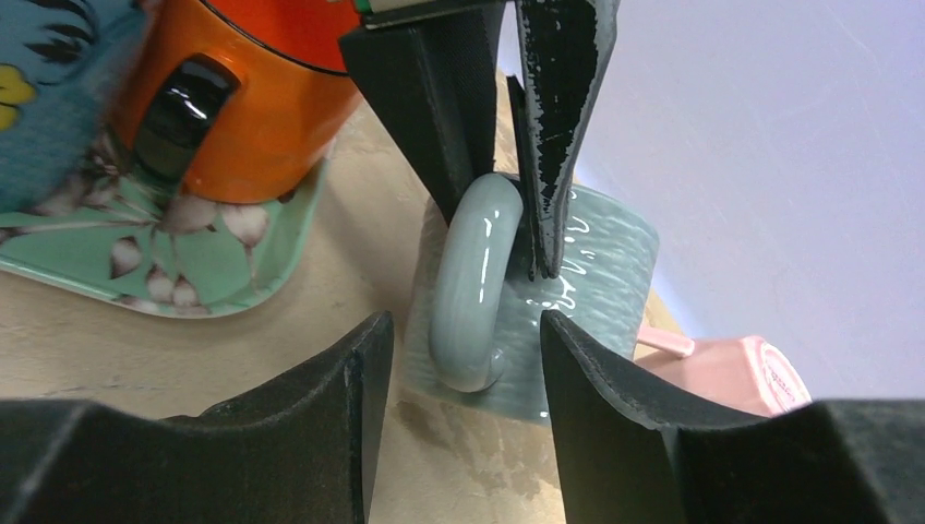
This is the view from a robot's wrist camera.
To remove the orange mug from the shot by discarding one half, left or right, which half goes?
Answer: left
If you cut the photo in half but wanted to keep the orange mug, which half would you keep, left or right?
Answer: left
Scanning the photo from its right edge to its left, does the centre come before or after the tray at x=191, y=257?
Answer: before
